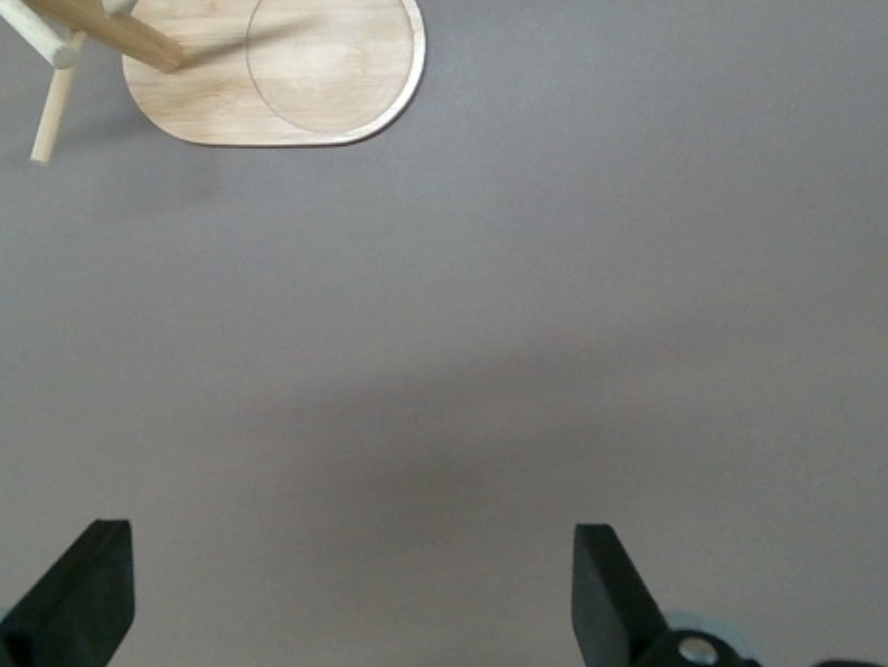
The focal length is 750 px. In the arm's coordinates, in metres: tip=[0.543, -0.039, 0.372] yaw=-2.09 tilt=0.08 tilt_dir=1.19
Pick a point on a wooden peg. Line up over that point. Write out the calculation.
Wooden peg: at (60, 54)
Going straight down, the gripper lands at: (429, 289)
Gap right in the picture ≈ -0.122 m
Gap up in the picture ≈ 0.126 m
Picture right, in the arm's axes = (cos(yaw), sin(yaw)) = (cos(-2.09), sin(-2.09)) = (-0.496, -0.868)
Picture up, in the arm's axes = (-sin(yaw), cos(yaw)) = (0.868, -0.496)
Move = gap right × picture right + gap up × picture up = -0.122 × (-0.496, -0.868) + 0.126 × (0.868, -0.496) = (0.170, 0.043) m
Goal = tip + move = (0.543, -0.039) + (0.170, 0.043) = (0.713, 0.004) m
Length of the move = √(0.170² + 0.043²) = 0.175 m
Lined up before the move (within 0.02 m)? 0.175 ≥ 0.02, so no
